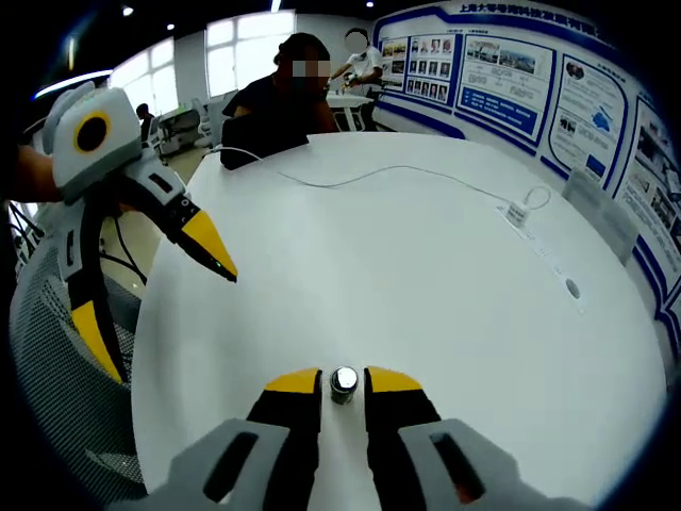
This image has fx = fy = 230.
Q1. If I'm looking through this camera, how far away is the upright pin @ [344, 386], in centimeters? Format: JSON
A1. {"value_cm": 10.3}

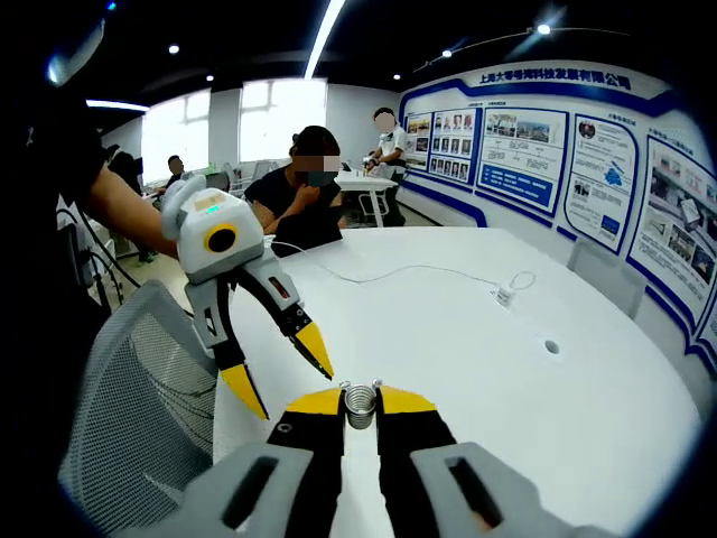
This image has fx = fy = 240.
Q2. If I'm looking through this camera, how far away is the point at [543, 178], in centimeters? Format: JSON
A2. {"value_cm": 161.1}

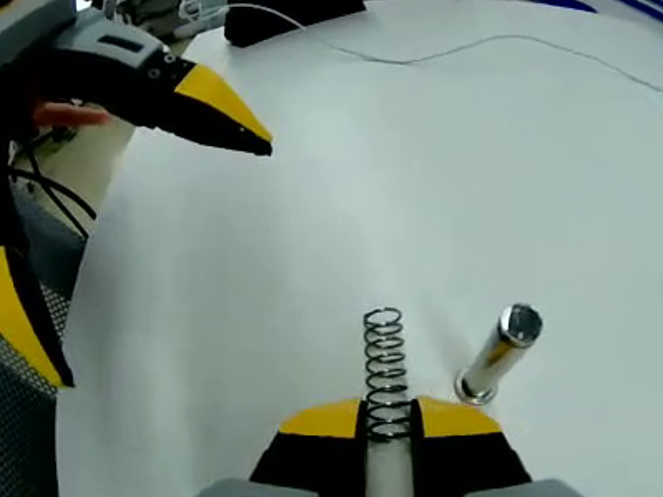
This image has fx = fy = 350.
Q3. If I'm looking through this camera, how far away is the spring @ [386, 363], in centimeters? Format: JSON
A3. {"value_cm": 13.3}

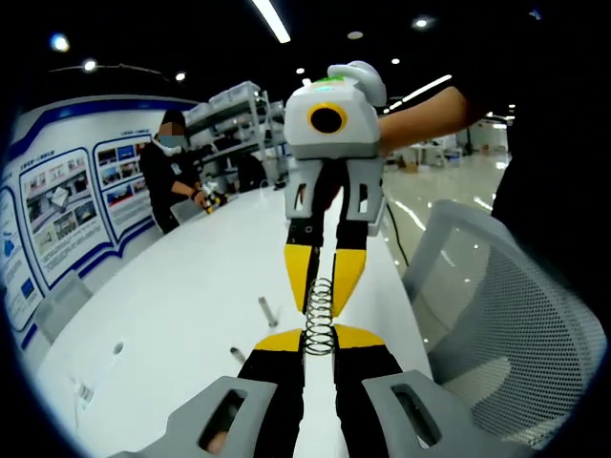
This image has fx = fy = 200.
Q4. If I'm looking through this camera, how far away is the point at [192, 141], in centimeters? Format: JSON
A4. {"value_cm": 253.8}

